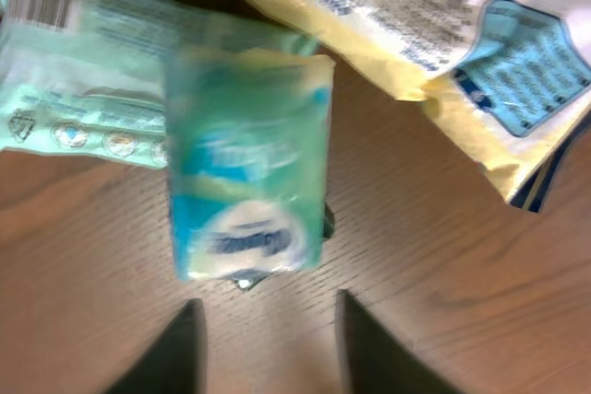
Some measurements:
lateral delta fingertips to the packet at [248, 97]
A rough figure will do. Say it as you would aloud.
Left three millimetres.
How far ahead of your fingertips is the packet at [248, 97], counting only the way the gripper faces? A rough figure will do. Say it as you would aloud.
Twenty-five millimetres.
